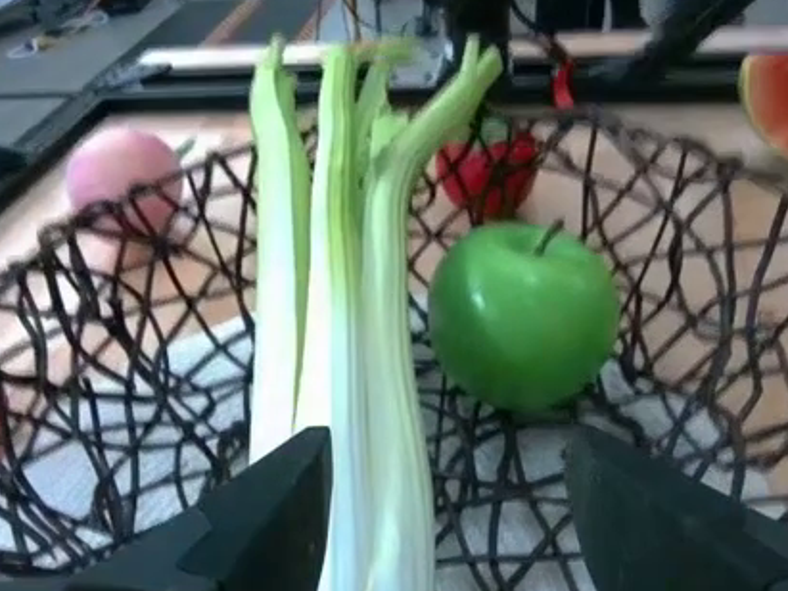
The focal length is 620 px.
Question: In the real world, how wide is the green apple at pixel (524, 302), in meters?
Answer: 0.076

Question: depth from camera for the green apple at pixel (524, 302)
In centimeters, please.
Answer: 24.1

